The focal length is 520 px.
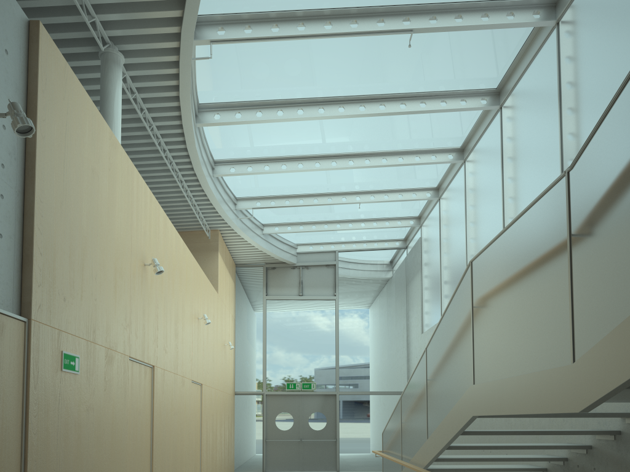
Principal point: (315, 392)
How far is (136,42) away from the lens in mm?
5456

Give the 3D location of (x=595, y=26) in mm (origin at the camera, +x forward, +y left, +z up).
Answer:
(5225, -2808, 3658)

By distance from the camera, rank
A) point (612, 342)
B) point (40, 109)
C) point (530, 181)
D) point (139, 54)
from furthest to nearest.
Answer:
point (530, 181)
point (139, 54)
point (40, 109)
point (612, 342)

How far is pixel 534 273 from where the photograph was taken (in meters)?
3.07

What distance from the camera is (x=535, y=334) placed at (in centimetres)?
306

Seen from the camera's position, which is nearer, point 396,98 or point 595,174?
point 595,174

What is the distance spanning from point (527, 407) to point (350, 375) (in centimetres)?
1116

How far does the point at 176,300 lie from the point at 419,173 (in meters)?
5.78

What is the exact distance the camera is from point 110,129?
4.90 meters

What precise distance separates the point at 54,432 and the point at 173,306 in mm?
3828

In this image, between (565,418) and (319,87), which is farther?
(319,87)

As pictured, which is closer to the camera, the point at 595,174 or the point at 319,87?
the point at 595,174

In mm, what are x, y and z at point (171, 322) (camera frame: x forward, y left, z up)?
(7194, 1977, 964)

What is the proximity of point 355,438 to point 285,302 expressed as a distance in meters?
4.21

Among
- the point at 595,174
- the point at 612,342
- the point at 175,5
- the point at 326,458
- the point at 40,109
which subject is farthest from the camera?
the point at 326,458

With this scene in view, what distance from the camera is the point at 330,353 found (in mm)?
14291

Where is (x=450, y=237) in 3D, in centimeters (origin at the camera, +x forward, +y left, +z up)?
(1029, -267, 305)

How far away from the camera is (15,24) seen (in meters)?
3.40

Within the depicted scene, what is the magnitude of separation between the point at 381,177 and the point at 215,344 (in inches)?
187

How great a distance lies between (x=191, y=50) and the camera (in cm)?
556

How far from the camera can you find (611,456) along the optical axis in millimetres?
4913

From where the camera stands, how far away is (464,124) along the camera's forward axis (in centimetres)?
855

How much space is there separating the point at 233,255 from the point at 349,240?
3.24 meters
